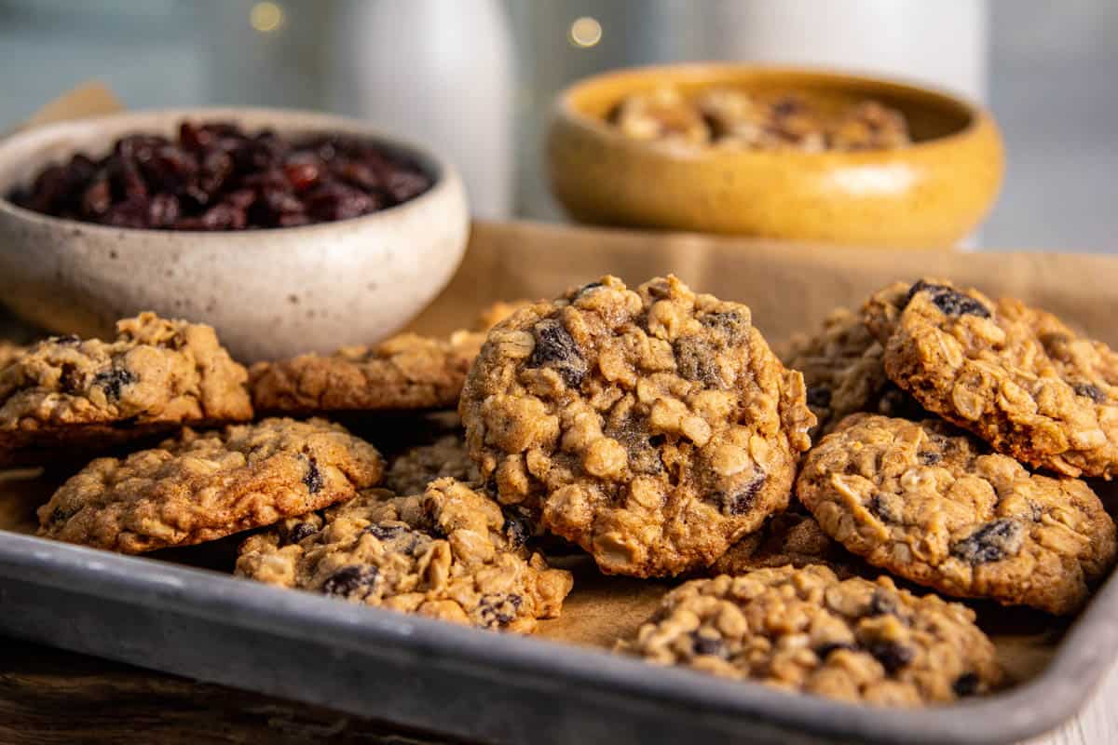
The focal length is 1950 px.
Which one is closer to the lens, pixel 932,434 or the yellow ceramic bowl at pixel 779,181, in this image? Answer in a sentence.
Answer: Pixel 932,434 sits closer.
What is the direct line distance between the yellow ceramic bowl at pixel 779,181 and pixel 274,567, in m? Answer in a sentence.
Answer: It comes to 0.225 m.
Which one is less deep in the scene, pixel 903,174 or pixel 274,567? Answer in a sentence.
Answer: Pixel 274,567 sits closer.
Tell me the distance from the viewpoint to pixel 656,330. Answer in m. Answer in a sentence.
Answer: Its depth is about 0.400 m.
